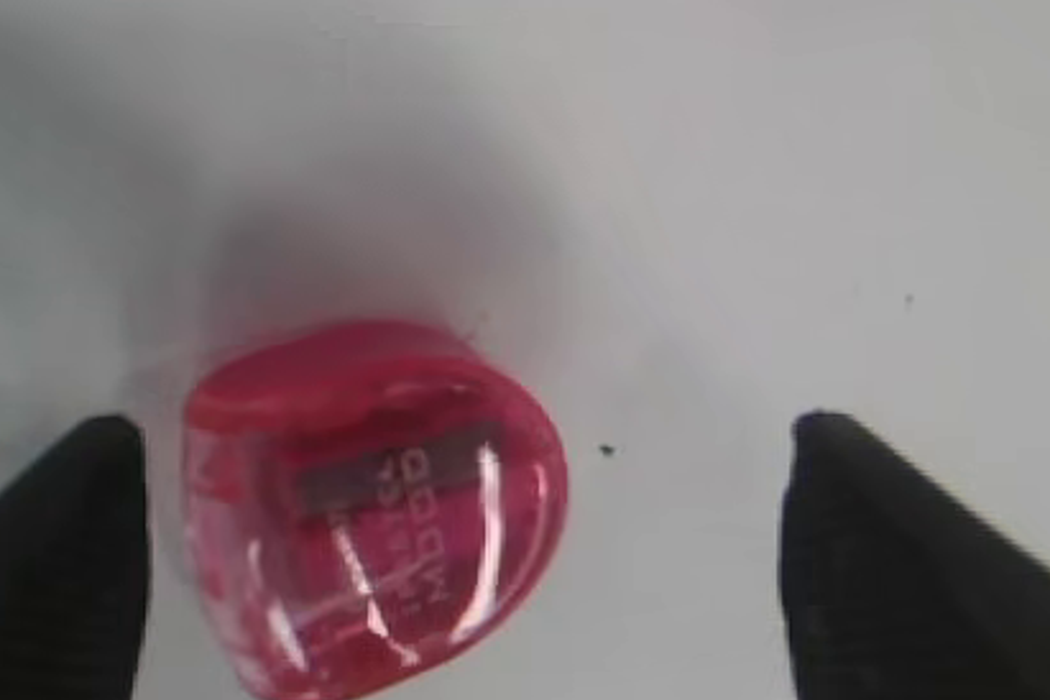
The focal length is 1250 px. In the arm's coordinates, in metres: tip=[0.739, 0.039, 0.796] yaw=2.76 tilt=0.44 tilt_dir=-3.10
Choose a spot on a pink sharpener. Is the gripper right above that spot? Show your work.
Pink sharpener: pixel (374, 509)
Going straight down, the gripper lands at: (419, 455)
Gap right in the picture ≈ -0.005 m
Gap up in the picture ≈ -0.005 m
Picture right, in the arm's axes = (cos(yaw), sin(yaw)) = (cos(2.76), sin(2.76)) = (-0.928, 0.372)
Picture up, in the arm's axes = (-sin(yaw), cos(yaw)) = (-0.372, -0.928)
Move = gap right * picture right + gap up * picture up = -0.005 * (-0.928, 0.372) + (-0.005) * (-0.372, -0.928) = (0.007, 0.003) m
Target = tip + move = (0.739, 0.039) + (0.007, 0.003) = (0.746, 0.042) m
Length of the move = sqrt(0.007^2 + 0.003^2) = 0.008 m
Lined up (within 0.02 m)? 0.008 < 0.02, so yes
